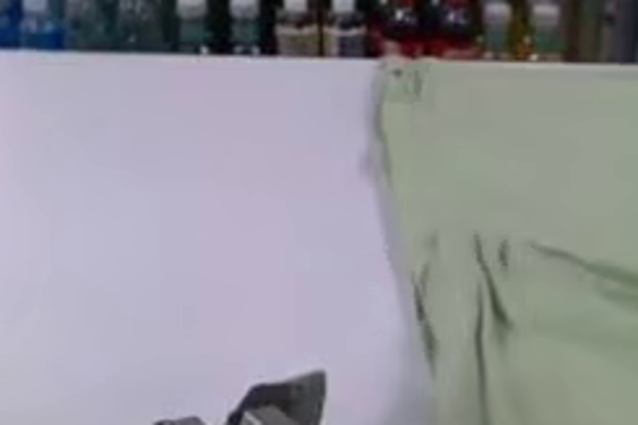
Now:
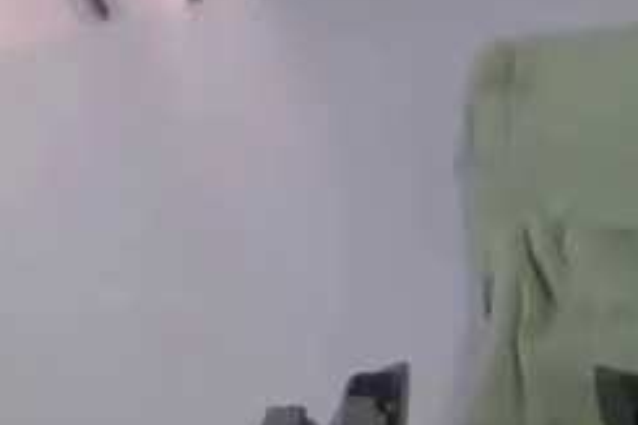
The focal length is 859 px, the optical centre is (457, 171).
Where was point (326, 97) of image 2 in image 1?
out of view
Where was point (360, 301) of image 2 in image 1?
out of view
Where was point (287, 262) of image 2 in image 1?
out of view
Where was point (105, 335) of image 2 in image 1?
out of view
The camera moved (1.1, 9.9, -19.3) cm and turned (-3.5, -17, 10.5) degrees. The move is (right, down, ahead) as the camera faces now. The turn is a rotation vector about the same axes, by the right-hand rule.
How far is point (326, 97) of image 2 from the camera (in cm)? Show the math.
In image 1: out of view, so can't triangulate
Depth ≈ 52.5 cm
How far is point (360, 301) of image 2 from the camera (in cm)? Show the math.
In image 1: out of view, so can't triangulate
Depth ≈ 35.8 cm
